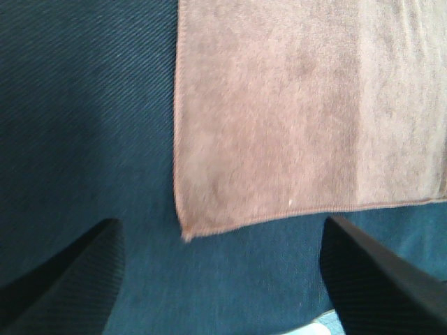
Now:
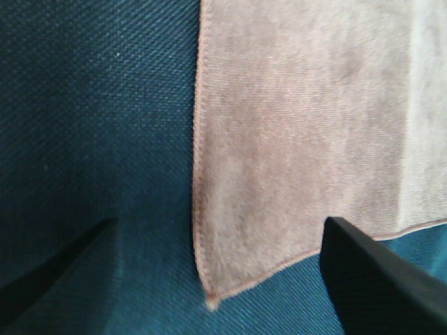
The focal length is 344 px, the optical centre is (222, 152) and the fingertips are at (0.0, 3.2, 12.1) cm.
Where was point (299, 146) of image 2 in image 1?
[262, 127]
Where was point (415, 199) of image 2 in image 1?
[378, 181]
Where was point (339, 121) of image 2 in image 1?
[297, 109]
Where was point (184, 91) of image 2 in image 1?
[166, 82]
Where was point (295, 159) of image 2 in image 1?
[259, 137]
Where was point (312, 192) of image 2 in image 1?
[275, 165]
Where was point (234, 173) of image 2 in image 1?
[207, 144]
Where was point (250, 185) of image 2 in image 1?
[220, 154]
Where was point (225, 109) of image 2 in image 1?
[198, 96]
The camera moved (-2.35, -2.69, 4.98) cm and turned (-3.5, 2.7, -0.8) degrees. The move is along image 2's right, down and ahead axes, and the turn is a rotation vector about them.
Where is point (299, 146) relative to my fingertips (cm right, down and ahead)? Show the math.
Same point in image 1: (262, 127)
Lens distortion: small
With the camera's turn undone = (262, 127) rotated by (3.5, -2.7, 0.8) degrees = (246, 106)
Shift in x = 246 - 299 = -53 px
Pixels from centre = 246 - 222 = 24 px
Depth = (focal length * move right - pixels from centre * move ahead) / shift = (344 * (-2.35) - 24 * 4.98) / (-53) = (-808.4 - 119.52) / (-53) = -927.92 / (-53) = 17.5 cm
Right of the camera = (x - centre x) * depth / focal length = (299 - 222) * 17.5 / 344 = 3.9 cm
Down from the camera = (y - centre y) * depth / focal length = (146 - 152) * 17.5 / 344 = -0.3 cm
Offset = (right, down, depth) - fingertips = (3.9, -0.3, 17.5) - (0.0, 3.2, 12.1) = (3.9, -3.5, 5.4) cm
If I closed now, would that point be between the fingertips? no
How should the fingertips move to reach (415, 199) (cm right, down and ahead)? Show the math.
Same point in image 1: (378, 181)
Lens distortion: small
With the camera's turn undone = (378, 181) rotated by (3.5, -2.7, 0.8) degrees = (358, 162)
Shift in x = 358 - 415 = -57 px
Pixels from centre = 358 - 222 = 136 px
Depth = (focal length * move right - pixels from centre * move ahead) / shift = (344 * (-2.35) - 136 * 4.98) / (-57) = (-808.4 - 677.28) / (-57) = -1485.68 / (-57) = 26.1 cm
Right of the camera = (x - centre x) * depth / focal length = (415 - 222) * 26.1 / 344 = 14.6 cm
Down from the camera = (y - centre y) * depth / focal length = (199 - 152) * 26.1 / 344 = 3.6 cm
Offset = (right, down, depth) - fingertips = (14.6, 3.6, 26.1) - (0.0, 3.2, 12.1) = (14.6, 0.4, 14.0) cm
If I closed now, would that point be between the fingertips? no
